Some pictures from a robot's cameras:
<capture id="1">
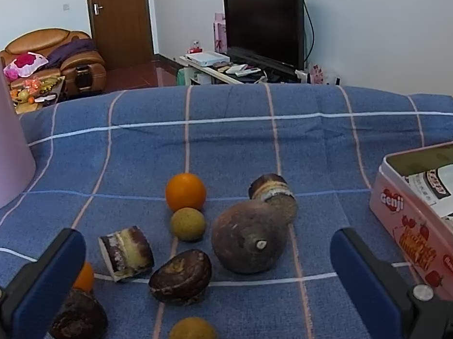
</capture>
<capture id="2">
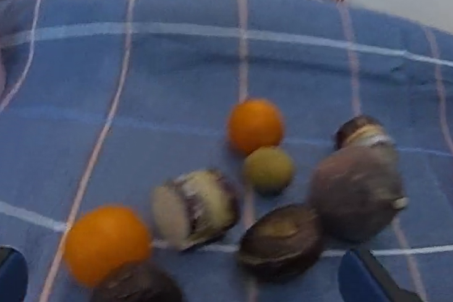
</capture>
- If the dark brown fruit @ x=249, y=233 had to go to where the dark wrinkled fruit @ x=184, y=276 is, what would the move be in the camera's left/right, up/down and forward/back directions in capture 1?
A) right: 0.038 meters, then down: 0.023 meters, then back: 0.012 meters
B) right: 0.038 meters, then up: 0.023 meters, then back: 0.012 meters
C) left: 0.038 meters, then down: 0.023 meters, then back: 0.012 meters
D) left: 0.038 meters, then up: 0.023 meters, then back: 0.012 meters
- C
